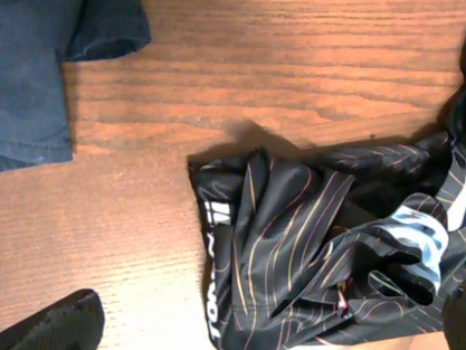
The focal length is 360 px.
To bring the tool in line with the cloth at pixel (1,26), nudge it left.
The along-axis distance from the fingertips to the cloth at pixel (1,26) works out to 0.163 meters.
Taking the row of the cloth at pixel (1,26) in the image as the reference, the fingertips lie below it.
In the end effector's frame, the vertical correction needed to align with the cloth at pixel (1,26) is 0.060 meters up.
